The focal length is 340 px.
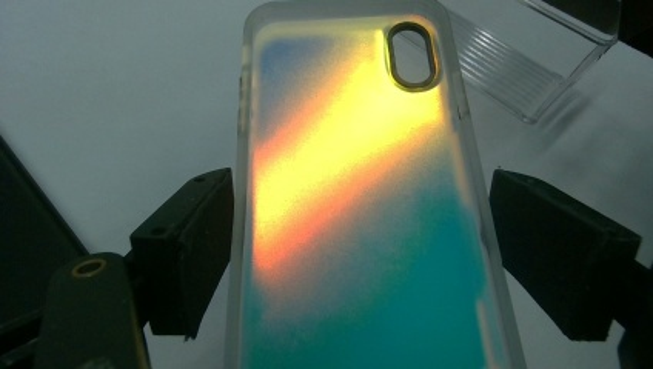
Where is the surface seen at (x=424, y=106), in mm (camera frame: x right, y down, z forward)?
(27, -22, 93)

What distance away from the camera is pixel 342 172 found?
0.09m

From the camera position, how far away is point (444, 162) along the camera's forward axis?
0.09 m

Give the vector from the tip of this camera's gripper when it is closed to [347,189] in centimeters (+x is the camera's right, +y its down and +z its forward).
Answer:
(-0.5, -0.1, -2.6)

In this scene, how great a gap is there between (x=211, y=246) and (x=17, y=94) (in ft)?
0.69

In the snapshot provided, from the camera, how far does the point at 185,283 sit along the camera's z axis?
0.07 meters

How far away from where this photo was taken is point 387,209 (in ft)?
0.27

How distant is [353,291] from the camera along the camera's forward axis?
77mm

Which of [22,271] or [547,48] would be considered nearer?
[22,271]

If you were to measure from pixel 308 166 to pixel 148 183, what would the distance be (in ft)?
0.42

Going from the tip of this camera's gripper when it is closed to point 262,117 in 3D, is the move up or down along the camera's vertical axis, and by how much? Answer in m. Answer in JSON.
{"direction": "up", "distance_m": 0.021}

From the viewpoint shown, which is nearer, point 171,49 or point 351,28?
point 351,28

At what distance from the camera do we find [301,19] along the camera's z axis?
0.11 m

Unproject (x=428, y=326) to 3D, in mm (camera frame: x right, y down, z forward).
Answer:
(23, 32, 75)

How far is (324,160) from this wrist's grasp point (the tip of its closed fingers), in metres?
0.03

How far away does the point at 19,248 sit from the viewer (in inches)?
5.58

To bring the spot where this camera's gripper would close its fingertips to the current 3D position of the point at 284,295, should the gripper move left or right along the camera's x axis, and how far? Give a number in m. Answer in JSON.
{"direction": "left", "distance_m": 0.020}

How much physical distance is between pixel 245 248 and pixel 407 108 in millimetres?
57

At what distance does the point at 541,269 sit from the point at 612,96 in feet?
1.10

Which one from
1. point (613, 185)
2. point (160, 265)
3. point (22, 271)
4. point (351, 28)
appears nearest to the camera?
point (160, 265)

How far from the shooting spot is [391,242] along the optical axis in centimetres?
8.0

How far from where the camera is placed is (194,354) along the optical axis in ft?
0.46

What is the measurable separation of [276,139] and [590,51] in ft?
0.83

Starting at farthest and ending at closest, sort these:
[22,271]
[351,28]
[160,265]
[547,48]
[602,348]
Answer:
[547,48] → [602,348] → [22,271] → [351,28] → [160,265]

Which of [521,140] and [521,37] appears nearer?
[521,140]

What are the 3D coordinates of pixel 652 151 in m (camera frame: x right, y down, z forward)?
(0.269, -0.028, 0.275)

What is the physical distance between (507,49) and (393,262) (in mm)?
330
